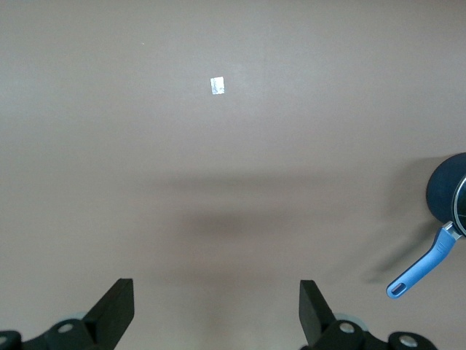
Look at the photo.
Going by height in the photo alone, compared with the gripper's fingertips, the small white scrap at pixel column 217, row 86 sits higher.
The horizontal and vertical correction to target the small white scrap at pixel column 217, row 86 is 1 in to the left and 8 in up.
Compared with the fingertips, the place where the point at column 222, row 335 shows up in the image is lower.
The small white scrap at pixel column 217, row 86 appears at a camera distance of 21 in.
